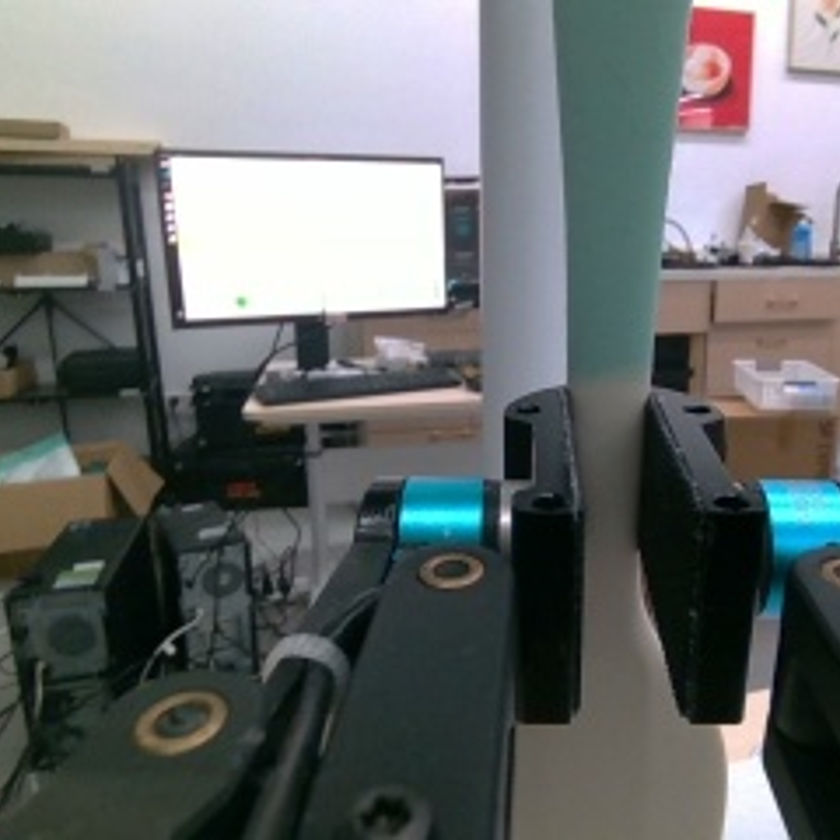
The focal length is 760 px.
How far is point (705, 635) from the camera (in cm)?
8.0
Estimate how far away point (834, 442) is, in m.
1.904
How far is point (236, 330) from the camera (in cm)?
293.0
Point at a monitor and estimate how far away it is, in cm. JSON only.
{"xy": [302, 236], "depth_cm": 167.1}
